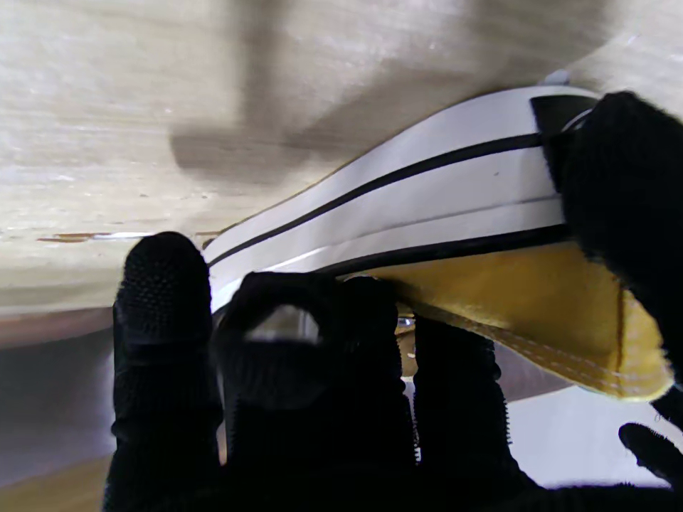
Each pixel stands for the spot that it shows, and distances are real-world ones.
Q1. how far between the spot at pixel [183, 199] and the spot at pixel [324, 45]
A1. around 80 mm

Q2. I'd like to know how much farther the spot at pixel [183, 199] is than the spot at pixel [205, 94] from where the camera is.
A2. around 53 mm

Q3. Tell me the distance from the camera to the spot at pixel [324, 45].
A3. around 61 mm

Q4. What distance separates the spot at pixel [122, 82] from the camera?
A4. around 63 mm

